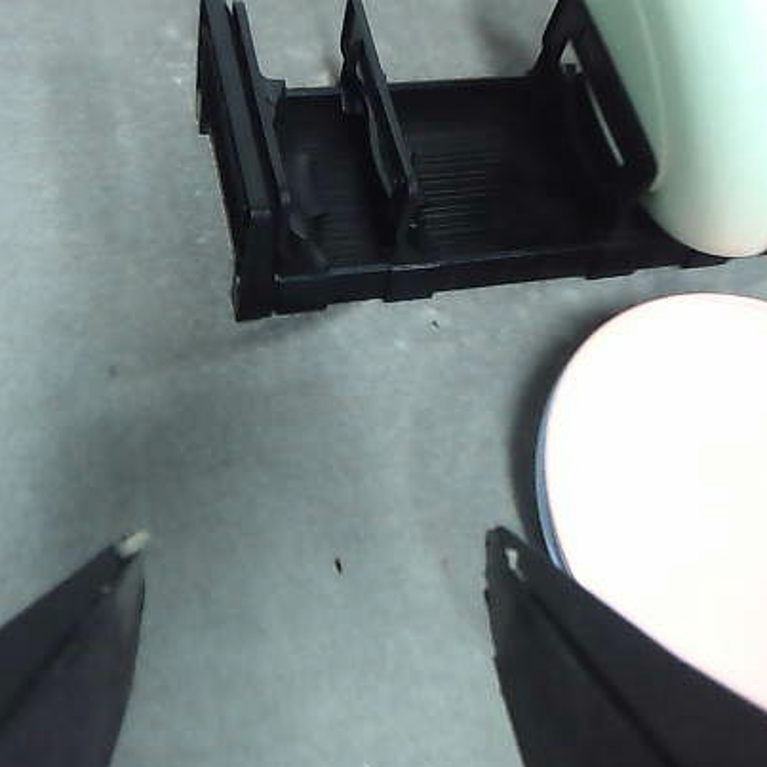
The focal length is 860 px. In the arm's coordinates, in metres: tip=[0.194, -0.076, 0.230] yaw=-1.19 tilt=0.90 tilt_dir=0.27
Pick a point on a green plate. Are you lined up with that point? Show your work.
Green plate: pixel (686, 54)
Where the gripper would land if it went straight down: (240, 745)
Error right in the picture ≈ 0.128 m
Error up in the picture ≈ 0.190 m
Picture right, in the arm's axes = (cos(yaw), sin(yaw)) = (cos(-1.19), sin(-1.19)) = (0.372, -0.928)
Picture up, in the arm's axes = (-sin(yaw), cos(yaw)) = (0.928, 0.372)
Move = error right * picture right + error up * picture up = 0.128 * (0.372, -0.928) + 0.190 * (0.928, 0.372) = (0.224, -0.048) m
Target = tip + move = (0.194, -0.076) + (0.224, -0.048) = (0.418, -0.124) m
Length of the move = sqrt(0.224^2 + (-0.048)^2) = 0.229 m
Lined up (within 0.02 m)? 0.229 >= 0.02, so no
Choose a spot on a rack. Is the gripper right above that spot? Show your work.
Rack: pixel (455, 179)
Where the gripper would land if it went straight down: (240, 745)
Error right in the picture ≈ 0.094 m
Error up in the picture ≈ 0.254 m
Picture right, in the arm's axes = (cos(yaw), sin(yaw)) = (cos(-1.19), sin(-1.19)) = (0.372, -0.928)
Picture up, in the arm's axes = (-sin(yaw), cos(yaw)) = (0.928, 0.372)
Move = error right * picture right + error up * picture up = 0.094 * (0.372, -0.928) + 0.254 * (0.928, 0.372) = (0.271, 0.007) m
Target = tip + move = (0.194, -0.076) + (0.271, 0.007) = (0.465, -0.069) m
Length of the move = sqrt(0.271^2 + 0.007^2) = 0.271 m
Lined up (within 0.02 m)? 0.271 >= 0.02, so no
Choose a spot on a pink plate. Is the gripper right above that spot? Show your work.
Pink plate: pixel (739, 501)
Where the gripper would land if it went straight down: (240, 745)
Error right in the picture ≈ 0.209 m
Error up in the picture ≈ 0.098 m
Picture right, in the arm's axes = (cos(yaw), sin(yaw)) = (cos(-1.19), sin(-1.19)) = (0.372, -0.928)
Picture up, in the arm's axes = (-sin(yaw), cos(yaw)) = (0.928, 0.372)
Move = error right * picture right + error up * picture up = 0.209 * (0.372, -0.928) + 0.098 * (0.928, 0.372) = (0.169, -0.157) m
Target = tip + move = (0.194, -0.076) + (0.169, -0.157) = (0.363, -0.233) m
Length of the move = sqrt(0.169^2 + (-0.157)^2) = 0.231 m
Lined up (within 0.02 m)? 0.231 >= 0.02, so no
